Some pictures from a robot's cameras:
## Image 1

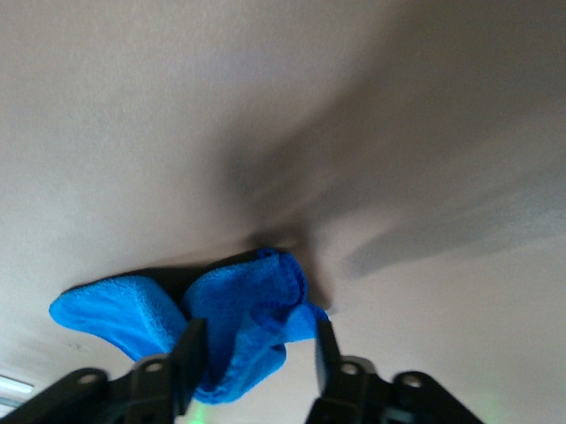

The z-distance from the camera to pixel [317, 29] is 0.093 m.
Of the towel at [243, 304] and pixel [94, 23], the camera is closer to pixel [94, 23].
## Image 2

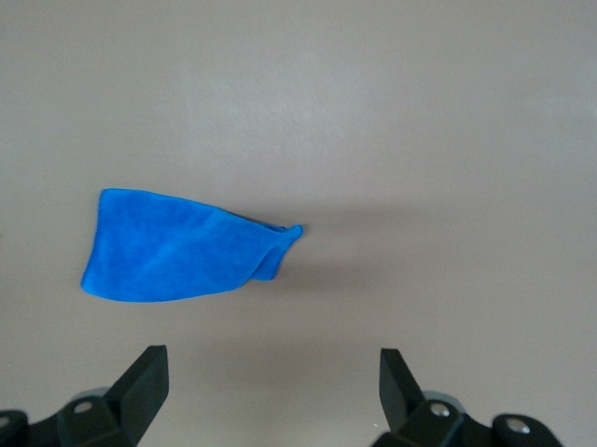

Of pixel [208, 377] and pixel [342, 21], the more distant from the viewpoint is pixel [208, 377].
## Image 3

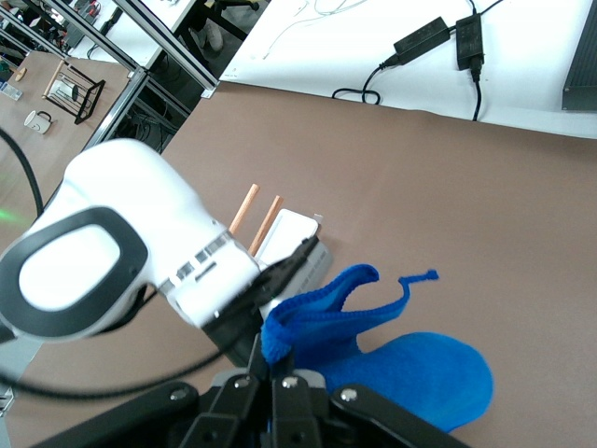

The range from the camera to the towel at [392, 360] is 0.176 m.
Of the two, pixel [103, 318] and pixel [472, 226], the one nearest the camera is pixel [103, 318].
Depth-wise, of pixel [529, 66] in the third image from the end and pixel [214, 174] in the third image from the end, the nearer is pixel [529, 66] in the third image from the end.
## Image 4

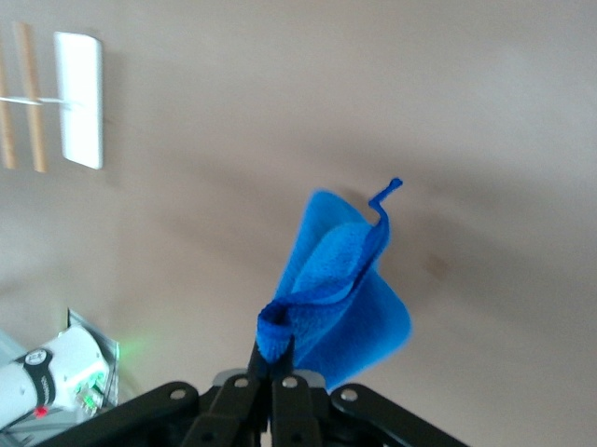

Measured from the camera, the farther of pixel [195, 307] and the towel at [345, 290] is pixel [195, 307].
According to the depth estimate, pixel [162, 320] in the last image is 0.742 m from the camera.
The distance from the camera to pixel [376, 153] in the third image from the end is 0.481 m.
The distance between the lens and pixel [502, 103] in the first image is 0.099 m.
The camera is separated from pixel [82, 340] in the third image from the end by 0.521 m.
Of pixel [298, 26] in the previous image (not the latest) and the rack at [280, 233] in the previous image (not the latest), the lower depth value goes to the rack at [280, 233] in the previous image (not the latest).
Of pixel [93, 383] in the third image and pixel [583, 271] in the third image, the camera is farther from pixel [93, 383] in the third image.
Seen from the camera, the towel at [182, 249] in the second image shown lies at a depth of 0.493 m.
